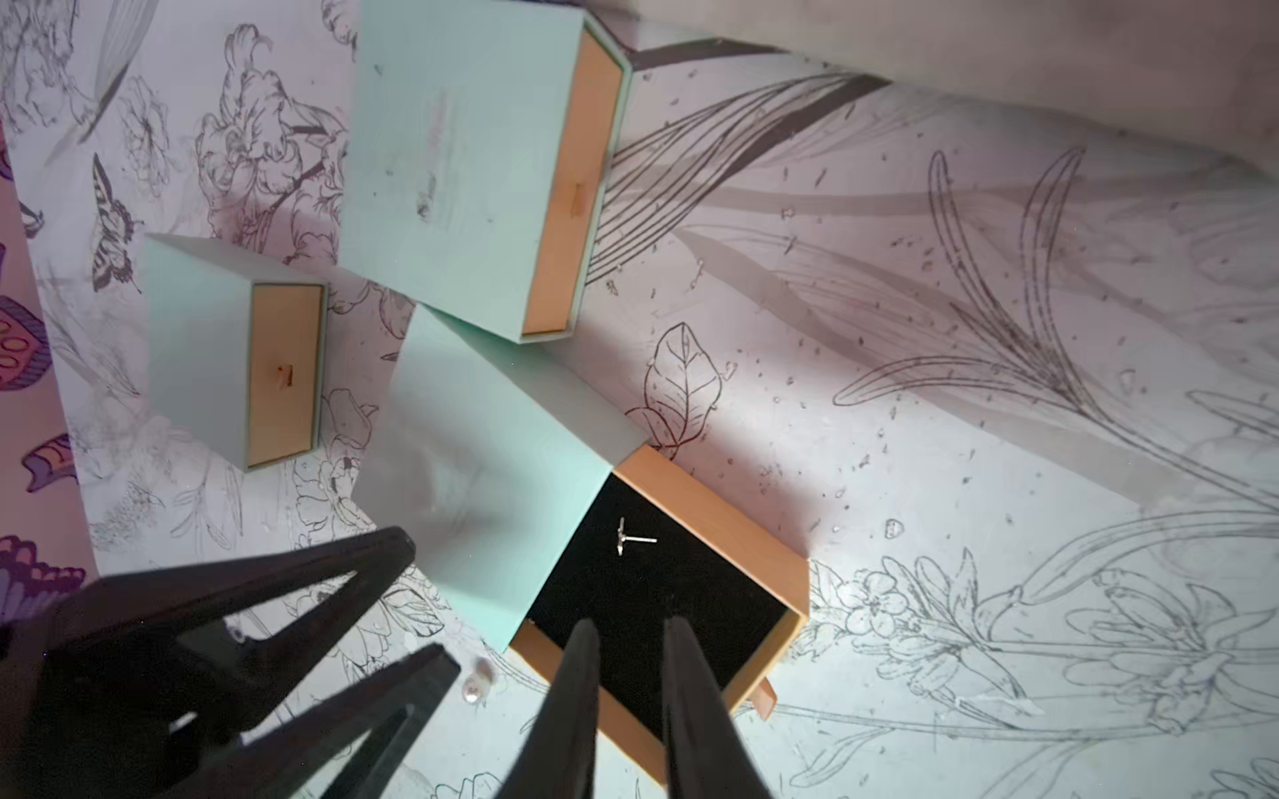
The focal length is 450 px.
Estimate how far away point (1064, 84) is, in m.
0.11
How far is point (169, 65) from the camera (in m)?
0.26
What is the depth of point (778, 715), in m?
0.17
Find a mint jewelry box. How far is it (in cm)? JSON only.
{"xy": [490, 84], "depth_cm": 14.0}
